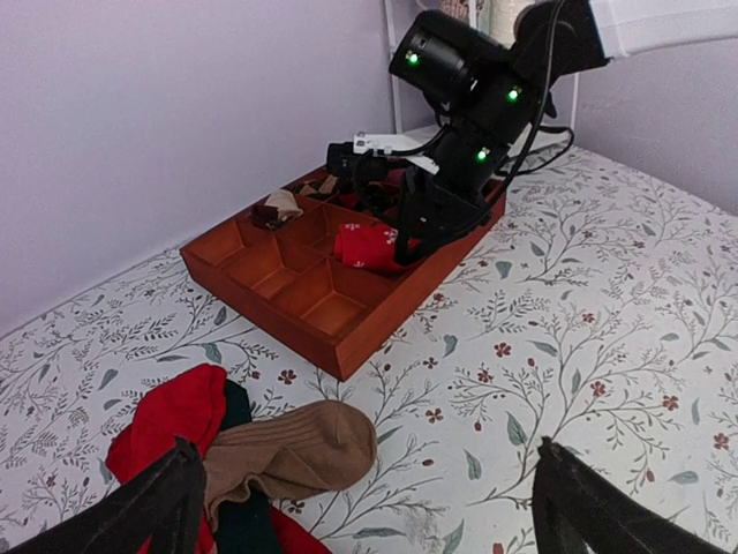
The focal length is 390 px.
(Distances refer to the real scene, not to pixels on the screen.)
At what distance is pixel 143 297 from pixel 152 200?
16.0 centimetres

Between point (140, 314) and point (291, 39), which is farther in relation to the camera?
point (291, 39)

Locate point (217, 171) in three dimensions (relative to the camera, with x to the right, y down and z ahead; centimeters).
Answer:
(-23.2, -15.6, 57.4)

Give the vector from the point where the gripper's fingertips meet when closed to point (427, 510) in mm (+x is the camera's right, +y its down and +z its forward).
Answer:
(42, 113, 141)

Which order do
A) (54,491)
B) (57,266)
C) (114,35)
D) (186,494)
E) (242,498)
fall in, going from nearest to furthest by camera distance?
(186,494) < (242,498) < (54,491) < (114,35) < (57,266)

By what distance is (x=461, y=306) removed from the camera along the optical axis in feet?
1.28

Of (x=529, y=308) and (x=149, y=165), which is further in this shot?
(x=149, y=165)

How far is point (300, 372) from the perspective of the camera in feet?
1.14

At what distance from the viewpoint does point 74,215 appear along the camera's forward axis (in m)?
0.46

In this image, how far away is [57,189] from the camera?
43.2cm

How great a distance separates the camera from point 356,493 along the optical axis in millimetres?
251

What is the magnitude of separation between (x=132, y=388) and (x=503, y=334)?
1.231 ft

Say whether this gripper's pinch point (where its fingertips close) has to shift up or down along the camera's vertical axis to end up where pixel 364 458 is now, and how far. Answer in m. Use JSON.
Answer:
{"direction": "down", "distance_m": 0.083}

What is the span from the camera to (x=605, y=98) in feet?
2.14

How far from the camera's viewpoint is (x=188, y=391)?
0.31m

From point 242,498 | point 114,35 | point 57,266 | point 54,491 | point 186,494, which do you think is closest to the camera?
point 186,494

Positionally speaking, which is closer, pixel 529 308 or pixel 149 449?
pixel 149 449

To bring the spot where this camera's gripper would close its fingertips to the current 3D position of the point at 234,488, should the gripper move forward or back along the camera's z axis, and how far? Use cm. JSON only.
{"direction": "forward", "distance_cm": 12.5}

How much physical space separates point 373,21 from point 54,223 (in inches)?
24.05

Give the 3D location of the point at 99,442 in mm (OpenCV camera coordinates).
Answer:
(-252, 163, 291)

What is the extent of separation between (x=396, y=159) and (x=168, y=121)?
0.37 m

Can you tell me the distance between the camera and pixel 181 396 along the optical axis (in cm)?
30.5

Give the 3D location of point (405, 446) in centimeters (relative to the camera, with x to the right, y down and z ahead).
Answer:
(3.0, 13.3, 27.8)

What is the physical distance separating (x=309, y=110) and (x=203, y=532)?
0.60 m

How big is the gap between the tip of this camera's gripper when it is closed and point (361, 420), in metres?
0.20

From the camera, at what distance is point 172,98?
1.572 feet

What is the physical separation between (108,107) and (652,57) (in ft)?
2.98
